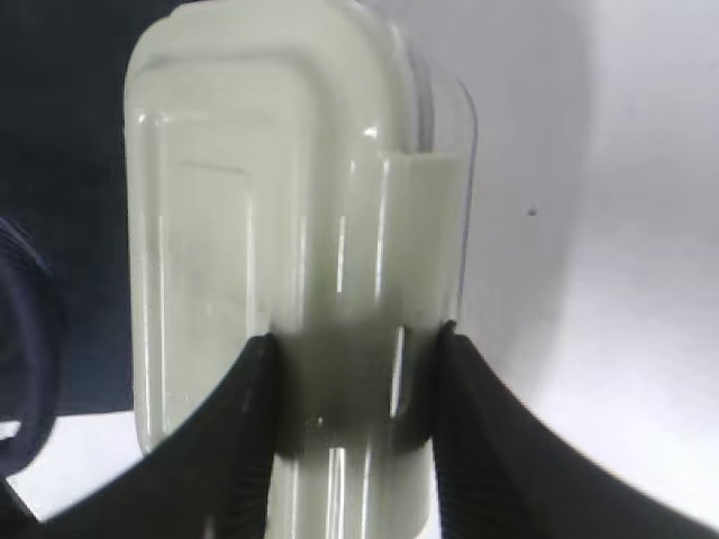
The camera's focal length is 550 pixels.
Between pixel (613, 156) and the lunch box at (280, 201), how far is it? Round it.
9 centimeters
Between pixel (185, 265) and pixel (269, 27), how far is it? Round it.
6 centimeters
Between pixel (513, 56) and pixel (376, 140), how far is it? Round it.
8 centimeters
Between pixel (399, 521) and pixel (580, 353), how far is it? Round it.
7 centimeters
Give me the depth of pixel (376, 140). Round it.
10 centimeters
Say the depth of the lunch box at (280, 201). Round it.
11 centimeters
does pixel (613, 156) sit further than 9 centimeters away from the lens
Yes
Which object lies further away from the lens, pixel (185, 265) or pixel (399, 521)?
Pixel (185, 265)
